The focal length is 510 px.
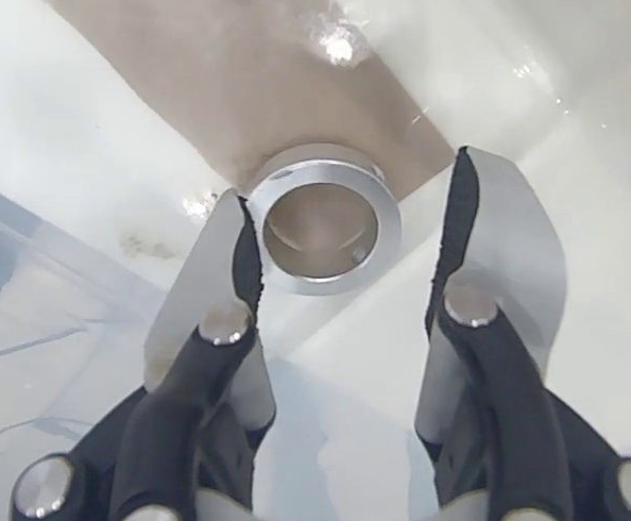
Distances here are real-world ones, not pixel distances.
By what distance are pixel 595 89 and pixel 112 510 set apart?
160mm

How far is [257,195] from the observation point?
14.9cm

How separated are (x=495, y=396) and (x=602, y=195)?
126 mm

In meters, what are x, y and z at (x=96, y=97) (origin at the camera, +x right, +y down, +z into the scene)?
(-0.063, -0.047, 0.146)

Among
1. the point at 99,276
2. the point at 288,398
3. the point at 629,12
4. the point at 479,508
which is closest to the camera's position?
the point at 479,508

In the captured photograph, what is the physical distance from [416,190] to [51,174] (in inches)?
4.57

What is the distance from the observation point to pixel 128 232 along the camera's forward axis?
173 mm

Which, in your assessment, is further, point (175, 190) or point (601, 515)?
point (175, 190)

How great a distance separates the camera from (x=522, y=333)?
95 millimetres

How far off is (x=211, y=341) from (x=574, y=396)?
0.658 feet

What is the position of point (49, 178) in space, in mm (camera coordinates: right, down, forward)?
(-83, -26, 161)

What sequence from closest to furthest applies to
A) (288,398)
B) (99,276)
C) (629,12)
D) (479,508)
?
(479,508), (629,12), (99,276), (288,398)

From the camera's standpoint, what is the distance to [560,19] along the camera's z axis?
0.440ft

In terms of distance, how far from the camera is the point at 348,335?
201 mm

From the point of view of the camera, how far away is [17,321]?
19.5cm

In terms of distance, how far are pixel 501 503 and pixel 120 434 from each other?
0.185 feet

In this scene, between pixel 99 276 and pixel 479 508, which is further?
pixel 99 276

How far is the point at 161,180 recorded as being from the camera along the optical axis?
0.163 m

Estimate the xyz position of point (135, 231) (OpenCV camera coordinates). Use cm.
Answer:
(-5.9, -1.0, 17.3)

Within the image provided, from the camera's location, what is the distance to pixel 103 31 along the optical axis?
0.443ft

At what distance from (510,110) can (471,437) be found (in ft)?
0.360

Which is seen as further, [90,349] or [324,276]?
[90,349]

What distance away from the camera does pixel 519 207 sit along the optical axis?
0.102 meters
